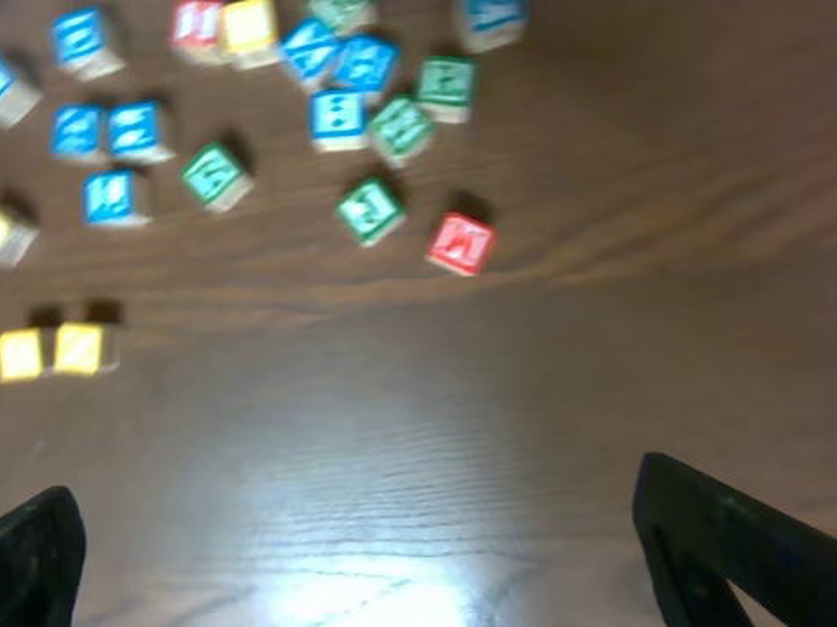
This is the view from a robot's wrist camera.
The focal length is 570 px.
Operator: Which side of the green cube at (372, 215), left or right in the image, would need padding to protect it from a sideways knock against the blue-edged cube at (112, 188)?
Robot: left
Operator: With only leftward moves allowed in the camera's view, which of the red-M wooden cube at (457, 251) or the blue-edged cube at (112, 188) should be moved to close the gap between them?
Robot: the red-M wooden cube
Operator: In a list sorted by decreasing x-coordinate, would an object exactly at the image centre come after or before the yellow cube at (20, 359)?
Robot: before
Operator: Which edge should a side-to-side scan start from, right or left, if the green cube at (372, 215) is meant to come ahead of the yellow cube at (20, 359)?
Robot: right
